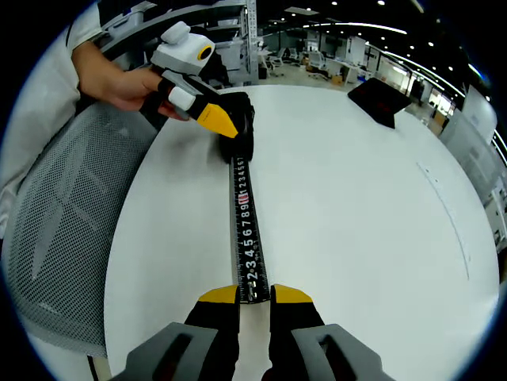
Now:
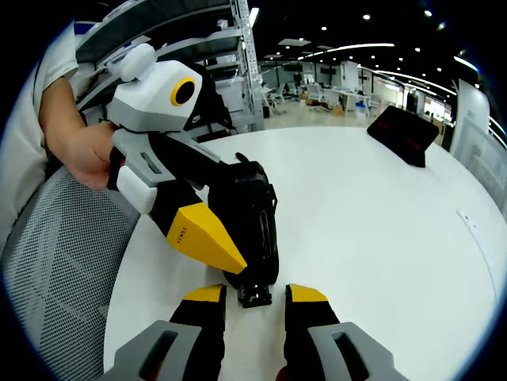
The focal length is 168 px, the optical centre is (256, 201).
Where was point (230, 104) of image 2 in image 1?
[228, 63]
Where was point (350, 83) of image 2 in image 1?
[355, 57]
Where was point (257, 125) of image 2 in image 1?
[252, 83]
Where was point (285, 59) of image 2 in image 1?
[289, 26]
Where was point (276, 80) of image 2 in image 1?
[278, 44]
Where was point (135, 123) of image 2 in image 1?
[177, 67]
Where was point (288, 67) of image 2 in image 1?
[292, 32]
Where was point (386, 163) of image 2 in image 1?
[355, 118]
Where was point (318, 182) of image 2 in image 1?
[291, 119]
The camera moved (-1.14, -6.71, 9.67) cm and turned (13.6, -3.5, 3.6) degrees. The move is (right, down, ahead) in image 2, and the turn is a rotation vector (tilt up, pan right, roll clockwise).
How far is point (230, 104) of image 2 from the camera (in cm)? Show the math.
In image 1: (228, 63)
Lens distortion: too large to triangulate
Estimated depth ≈ 93.3 cm
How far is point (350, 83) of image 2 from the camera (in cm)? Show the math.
In image 1: (355, 57)
Lens distortion: too large to triangulate
Estimated depth ≈ 360.7 cm
